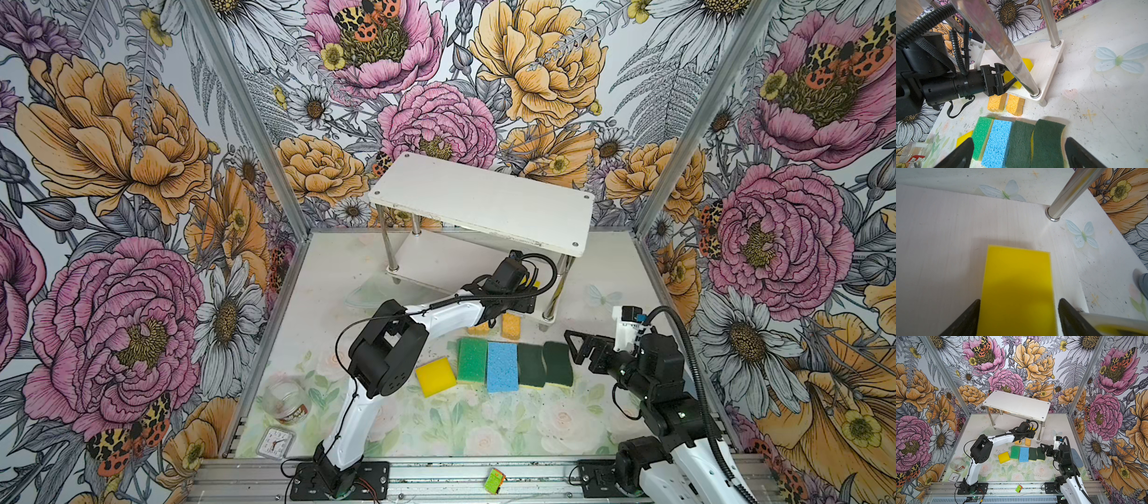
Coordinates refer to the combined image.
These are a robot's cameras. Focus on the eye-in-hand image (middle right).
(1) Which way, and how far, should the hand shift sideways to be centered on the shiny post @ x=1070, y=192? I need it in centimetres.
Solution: right by 6.8 cm
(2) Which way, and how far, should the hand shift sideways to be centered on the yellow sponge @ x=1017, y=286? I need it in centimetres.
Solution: left by 0.2 cm
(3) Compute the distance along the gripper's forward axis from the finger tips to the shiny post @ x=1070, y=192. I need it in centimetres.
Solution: 8.7 cm
